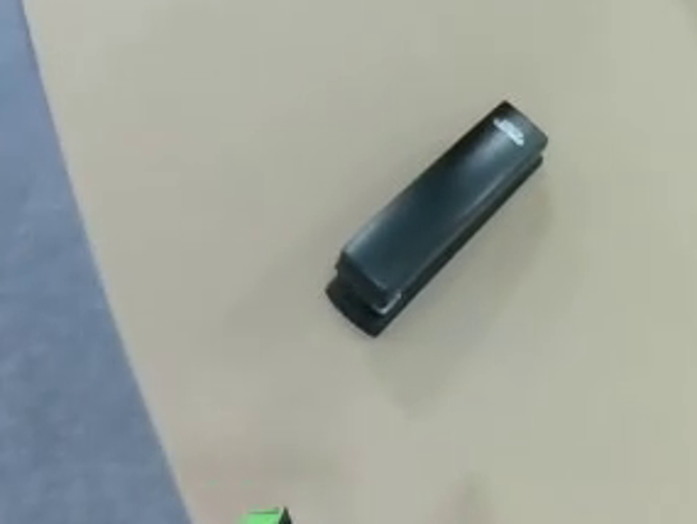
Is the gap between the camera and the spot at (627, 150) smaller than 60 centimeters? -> Yes.
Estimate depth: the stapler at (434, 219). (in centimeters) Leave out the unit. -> 36.4
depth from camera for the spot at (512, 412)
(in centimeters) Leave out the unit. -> 39.6
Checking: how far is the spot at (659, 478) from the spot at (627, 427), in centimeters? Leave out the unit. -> 2.9
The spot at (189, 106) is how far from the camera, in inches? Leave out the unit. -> 17.2
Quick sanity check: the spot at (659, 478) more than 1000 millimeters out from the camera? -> No.
